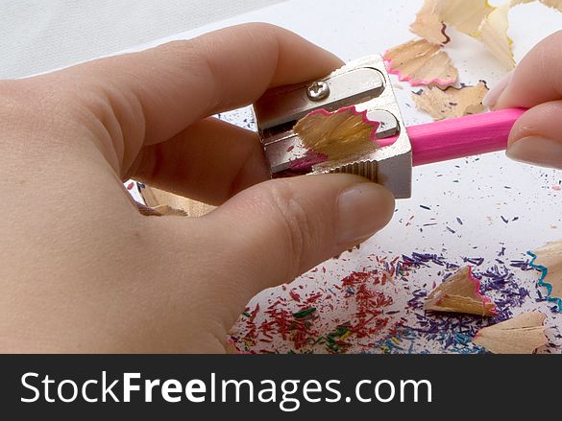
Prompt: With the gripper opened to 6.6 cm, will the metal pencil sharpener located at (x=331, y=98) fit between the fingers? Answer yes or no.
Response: yes

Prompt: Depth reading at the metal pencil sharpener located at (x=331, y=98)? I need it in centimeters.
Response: about 23.8 cm

